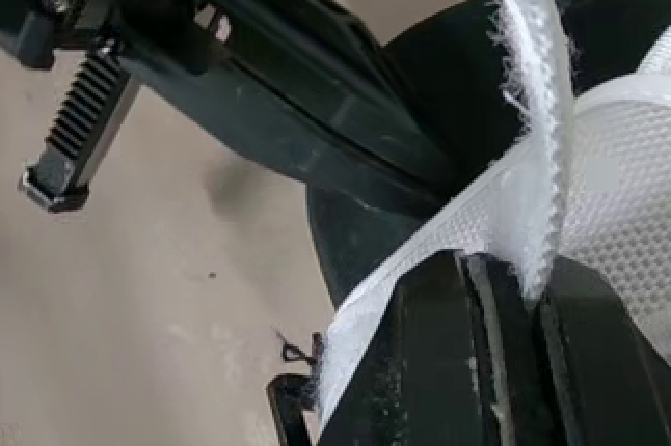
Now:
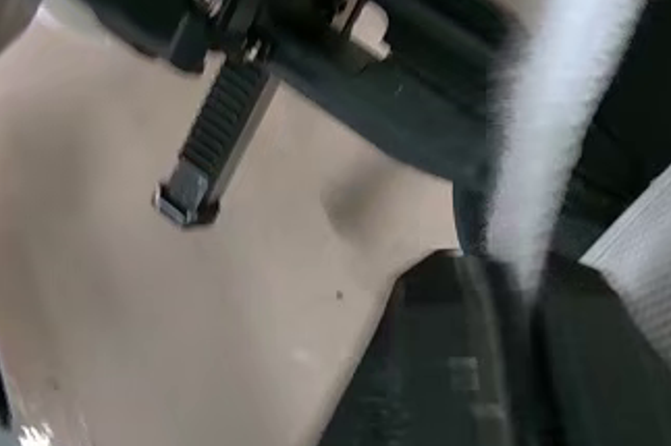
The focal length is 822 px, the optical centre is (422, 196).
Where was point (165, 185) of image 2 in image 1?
[32, 169]
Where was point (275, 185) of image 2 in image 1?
[159, 164]
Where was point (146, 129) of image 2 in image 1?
[37, 106]
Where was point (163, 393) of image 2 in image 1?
[51, 363]
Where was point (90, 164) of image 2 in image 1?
out of view
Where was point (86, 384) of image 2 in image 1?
out of view
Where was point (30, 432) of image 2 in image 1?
out of view
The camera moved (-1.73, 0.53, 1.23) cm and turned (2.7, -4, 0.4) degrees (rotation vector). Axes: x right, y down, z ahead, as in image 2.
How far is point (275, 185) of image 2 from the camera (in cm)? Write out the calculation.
In image 1: (159, 164)
Lens distortion: small
Corrected for the turn = (159, 164) rotated by (-2.7, 4, -0.4) degrees = (221, 205)
Parallax in x = 221 − 275 = -54 px
Pixels from centre = 221 − 422 = -201 px
Depth = (focal length × move right − pixels from centre × move ahead) ÷ parallax = (822 × (-1.73) − (-201) × 1.23) ÷ (-54) = (-1422.06 − (-247.23)) ÷ (-54) = -1174.83 ÷ (-54) = 21.8 cm
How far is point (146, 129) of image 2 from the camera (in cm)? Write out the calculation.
In image 1: (37, 106)
Lens distortion: small
Corrected for the turn = (37, 106) rotated by (-2.7, 4, -0.4) degrees = (106, 150)
Parallax in x = 106 − 146 = -40 px
Pixels from centre = 106 − 422 = -316 px
Depth = (focal length × move right − pixels from centre × move ahead) ÷ parallax = (822 × (-1.73) − (-316) × 1.23) ÷ (-40) = (-1422.06 − (-388.68)) ÷ (-40) = -1033.38 ÷ (-40) = 25.8 cm
